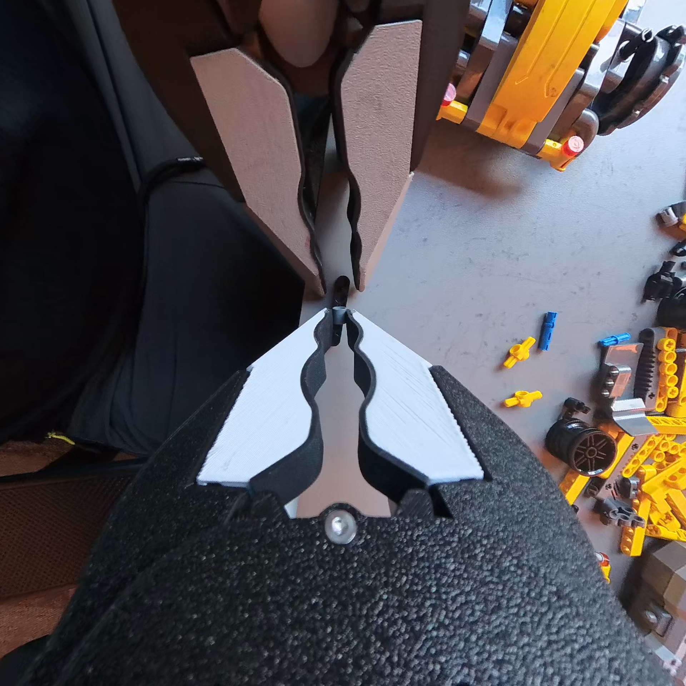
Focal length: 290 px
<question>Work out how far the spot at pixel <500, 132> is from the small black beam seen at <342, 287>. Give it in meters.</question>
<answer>0.103m</answer>
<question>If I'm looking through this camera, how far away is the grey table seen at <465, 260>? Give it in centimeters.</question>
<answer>17.0cm</answer>
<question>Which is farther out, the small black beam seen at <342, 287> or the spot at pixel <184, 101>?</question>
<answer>the small black beam seen at <342, 287></answer>
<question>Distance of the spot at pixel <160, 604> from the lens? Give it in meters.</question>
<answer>0.043m</answer>
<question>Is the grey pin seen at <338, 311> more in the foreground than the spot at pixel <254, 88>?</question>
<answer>no</answer>
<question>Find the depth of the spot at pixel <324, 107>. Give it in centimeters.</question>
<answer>15.4cm</answer>
